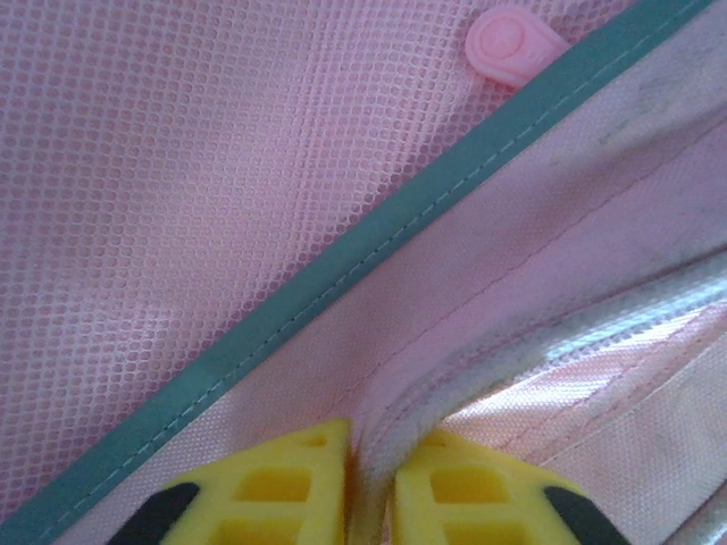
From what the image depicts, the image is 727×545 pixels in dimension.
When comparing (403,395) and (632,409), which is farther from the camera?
(632,409)

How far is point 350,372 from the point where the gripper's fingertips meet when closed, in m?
0.009

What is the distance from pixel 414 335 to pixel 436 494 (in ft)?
0.10

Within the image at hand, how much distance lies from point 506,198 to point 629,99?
0.097 ft

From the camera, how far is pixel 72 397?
9.4cm

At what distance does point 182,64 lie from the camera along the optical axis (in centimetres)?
8.8

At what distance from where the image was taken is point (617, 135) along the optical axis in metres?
0.09

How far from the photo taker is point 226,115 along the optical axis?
9.2cm

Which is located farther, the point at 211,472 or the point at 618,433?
the point at 618,433

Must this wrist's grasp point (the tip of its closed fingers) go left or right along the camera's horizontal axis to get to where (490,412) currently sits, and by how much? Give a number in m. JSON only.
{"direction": "right", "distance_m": 0.025}

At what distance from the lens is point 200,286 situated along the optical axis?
0.10 metres

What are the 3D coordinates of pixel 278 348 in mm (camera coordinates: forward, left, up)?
(97, 18, -17)

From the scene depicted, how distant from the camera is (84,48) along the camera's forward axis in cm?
8.3

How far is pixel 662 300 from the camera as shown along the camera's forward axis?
63 millimetres

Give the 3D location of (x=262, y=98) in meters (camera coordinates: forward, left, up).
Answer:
(0.093, 0.021, 0.036)

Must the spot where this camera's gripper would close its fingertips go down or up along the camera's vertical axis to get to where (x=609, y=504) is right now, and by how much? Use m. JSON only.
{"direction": "down", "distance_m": 0.019}

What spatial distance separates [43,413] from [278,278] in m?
0.06

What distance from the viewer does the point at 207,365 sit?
97mm

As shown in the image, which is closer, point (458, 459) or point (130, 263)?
point (458, 459)

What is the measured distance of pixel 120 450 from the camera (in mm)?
95

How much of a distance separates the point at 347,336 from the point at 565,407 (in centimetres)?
4.9

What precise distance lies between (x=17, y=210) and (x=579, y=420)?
4.76 inches

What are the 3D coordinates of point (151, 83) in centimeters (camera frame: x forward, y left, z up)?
(8.7, 4.2, 3.7)

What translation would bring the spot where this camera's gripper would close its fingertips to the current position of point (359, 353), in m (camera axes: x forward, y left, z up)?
(0.000, 0.002, 0.012)

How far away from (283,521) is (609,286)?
5.7 cm
